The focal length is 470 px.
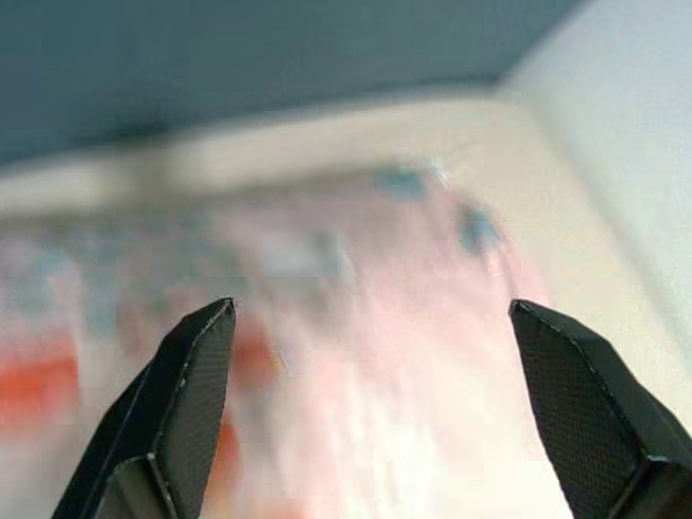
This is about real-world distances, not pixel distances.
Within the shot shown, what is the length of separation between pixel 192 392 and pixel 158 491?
16mm

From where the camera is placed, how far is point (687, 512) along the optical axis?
0.226 feet

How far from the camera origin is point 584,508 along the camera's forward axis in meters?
0.082

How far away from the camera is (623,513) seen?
0.074m

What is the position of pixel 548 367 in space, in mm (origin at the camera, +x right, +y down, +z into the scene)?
(41, 22, 96)

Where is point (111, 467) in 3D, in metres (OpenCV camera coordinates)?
(-0.032, 0.029, 0.064)

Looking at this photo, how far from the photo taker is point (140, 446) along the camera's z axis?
0.067 m

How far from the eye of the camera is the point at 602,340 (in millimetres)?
89

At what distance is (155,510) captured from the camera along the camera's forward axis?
2.80 inches

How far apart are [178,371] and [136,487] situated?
19 millimetres

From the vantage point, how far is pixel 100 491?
61 millimetres

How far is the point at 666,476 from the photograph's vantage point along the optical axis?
2.63 inches

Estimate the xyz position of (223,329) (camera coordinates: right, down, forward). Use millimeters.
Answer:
(-27, 15, 102)

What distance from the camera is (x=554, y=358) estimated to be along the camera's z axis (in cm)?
9.4
